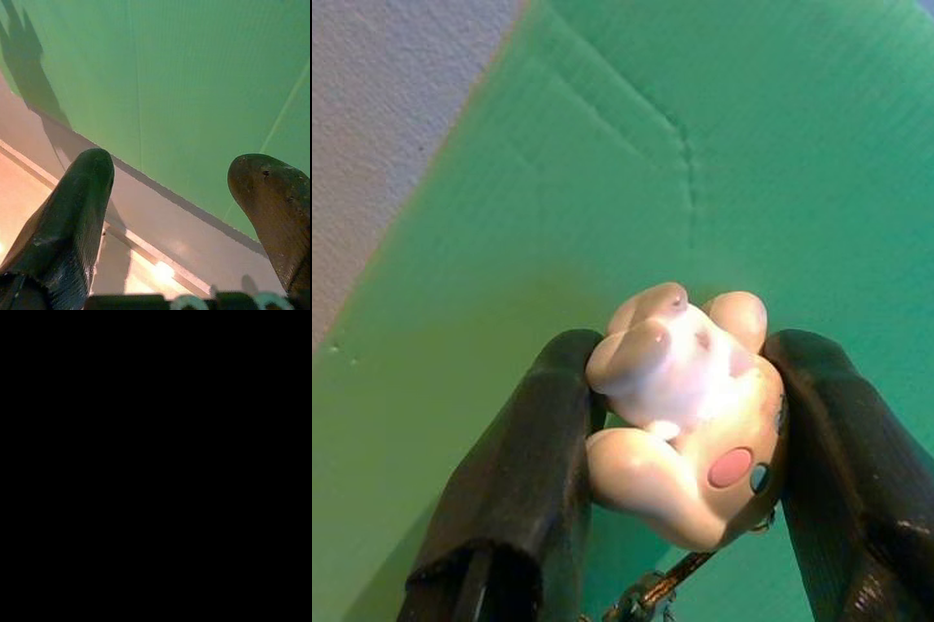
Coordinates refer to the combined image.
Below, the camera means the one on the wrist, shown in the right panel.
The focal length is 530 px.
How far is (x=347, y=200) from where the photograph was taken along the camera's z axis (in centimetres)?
12.1

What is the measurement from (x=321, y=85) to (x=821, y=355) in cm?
11.7

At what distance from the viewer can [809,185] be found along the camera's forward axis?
93mm

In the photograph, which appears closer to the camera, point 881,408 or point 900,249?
point 881,408

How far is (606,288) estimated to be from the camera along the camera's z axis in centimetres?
10.7

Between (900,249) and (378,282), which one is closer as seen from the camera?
(900,249)

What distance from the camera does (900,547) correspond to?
0.056 m

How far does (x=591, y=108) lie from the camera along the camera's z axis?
0.321ft

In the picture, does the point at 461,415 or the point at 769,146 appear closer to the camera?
the point at 769,146

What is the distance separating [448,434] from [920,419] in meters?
0.103

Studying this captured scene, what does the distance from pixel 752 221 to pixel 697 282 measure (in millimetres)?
15

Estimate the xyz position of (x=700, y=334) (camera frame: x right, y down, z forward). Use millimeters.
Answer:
(12, 4, 80)

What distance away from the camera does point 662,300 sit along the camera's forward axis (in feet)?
0.277

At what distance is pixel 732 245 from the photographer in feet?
0.323

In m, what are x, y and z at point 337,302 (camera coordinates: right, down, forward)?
(-0.068, -0.002, 0.129)

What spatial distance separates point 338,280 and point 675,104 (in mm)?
88

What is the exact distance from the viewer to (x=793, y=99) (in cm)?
9.0
